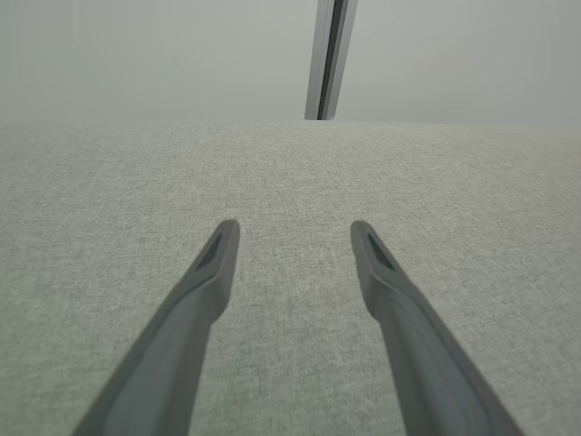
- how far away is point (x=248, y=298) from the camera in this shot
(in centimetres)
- 13.9 centimetres
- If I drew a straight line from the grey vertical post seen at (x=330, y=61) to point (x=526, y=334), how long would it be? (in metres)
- 0.592 metres
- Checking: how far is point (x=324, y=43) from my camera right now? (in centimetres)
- 54.1 centimetres
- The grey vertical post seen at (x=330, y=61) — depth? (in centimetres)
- 58.9 centimetres
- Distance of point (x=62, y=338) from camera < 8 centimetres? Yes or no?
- no
